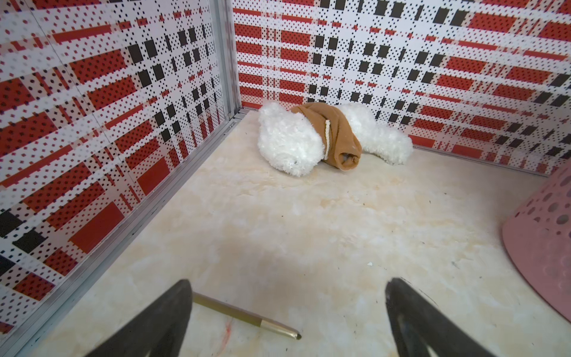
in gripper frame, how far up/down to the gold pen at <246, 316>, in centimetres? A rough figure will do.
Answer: down 14
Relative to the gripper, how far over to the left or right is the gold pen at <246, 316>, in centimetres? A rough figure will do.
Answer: left 5
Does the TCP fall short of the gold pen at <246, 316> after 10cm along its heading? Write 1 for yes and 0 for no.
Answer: 0
